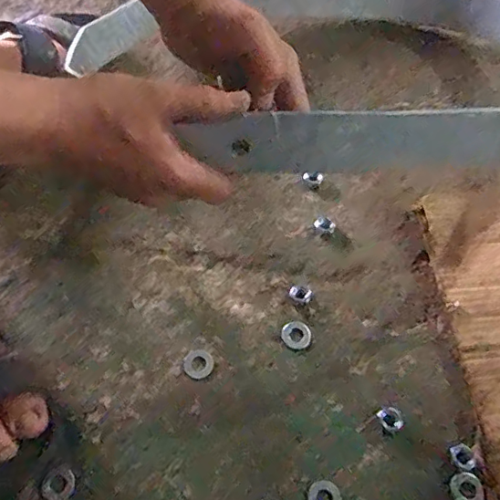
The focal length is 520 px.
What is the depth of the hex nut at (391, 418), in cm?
42.3
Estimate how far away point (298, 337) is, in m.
0.460
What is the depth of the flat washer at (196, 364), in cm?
44.8
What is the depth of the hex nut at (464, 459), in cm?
40.9
